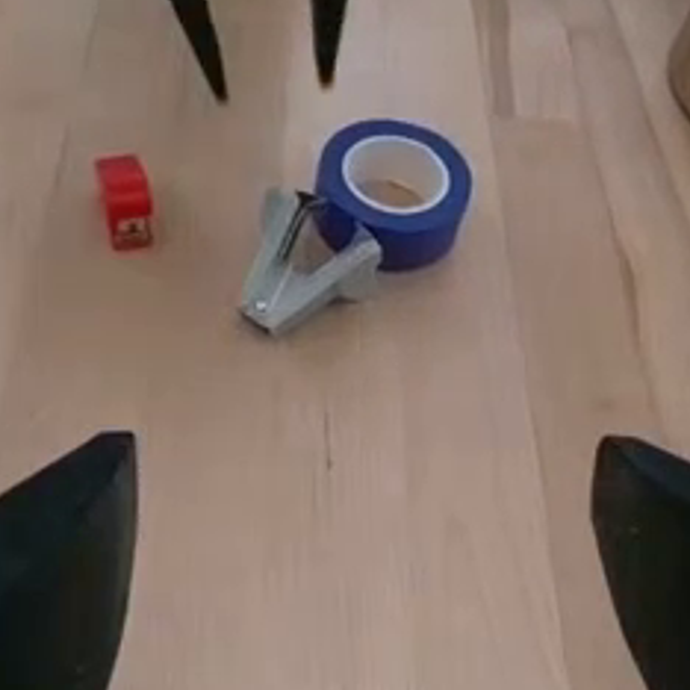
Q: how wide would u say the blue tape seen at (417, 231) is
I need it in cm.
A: 6.0
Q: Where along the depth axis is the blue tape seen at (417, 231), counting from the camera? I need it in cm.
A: 36.2
